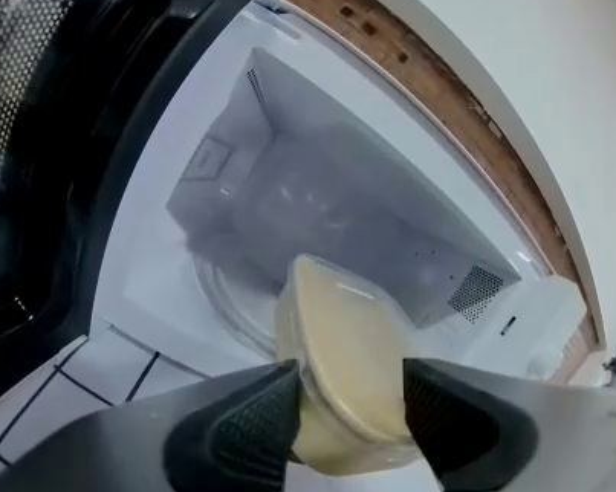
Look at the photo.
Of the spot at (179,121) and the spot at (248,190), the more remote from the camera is the spot at (248,190).
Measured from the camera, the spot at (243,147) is 31.0 centimeters away.
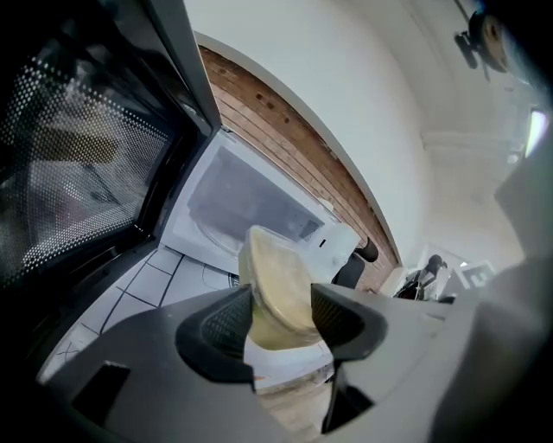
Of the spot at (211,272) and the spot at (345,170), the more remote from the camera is the spot at (345,170).
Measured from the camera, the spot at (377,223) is 114.6 centimeters away.
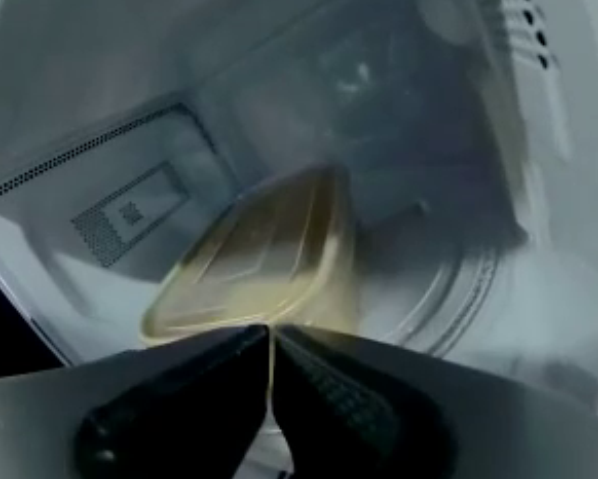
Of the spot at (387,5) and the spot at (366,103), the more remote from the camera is the spot at (366,103).
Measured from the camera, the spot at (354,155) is 30.7 centimeters away.
